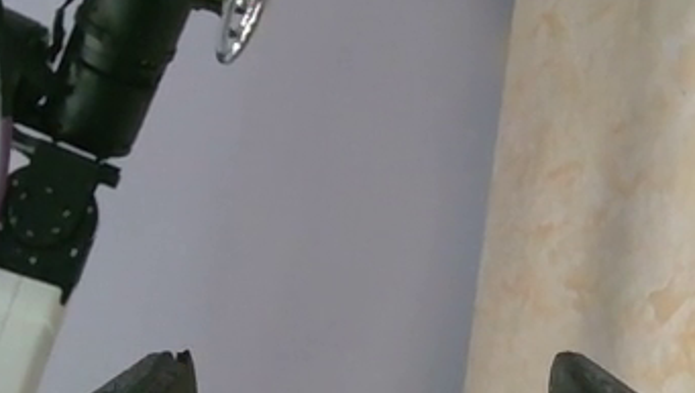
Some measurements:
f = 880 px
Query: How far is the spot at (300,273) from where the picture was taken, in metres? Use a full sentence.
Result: From the viewpoint of this photo, the spot at (300,273) is 0.92 m away.
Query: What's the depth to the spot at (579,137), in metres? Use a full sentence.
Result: The z-distance from the camera to the spot at (579,137) is 0.77 m.
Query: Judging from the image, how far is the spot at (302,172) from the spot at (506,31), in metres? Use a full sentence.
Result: The distance from the spot at (302,172) to the spot at (506,31) is 0.31 m.
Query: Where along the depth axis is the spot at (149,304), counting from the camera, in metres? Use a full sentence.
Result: Measured from the camera, the spot at (149,304) is 0.88 m away.
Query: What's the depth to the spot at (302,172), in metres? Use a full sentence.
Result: The distance from the camera to the spot at (302,172) is 0.95 m.
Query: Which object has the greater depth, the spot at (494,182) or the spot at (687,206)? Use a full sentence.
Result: Measured from the camera, the farther of the spot at (494,182) and the spot at (687,206) is the spot at (494,182).
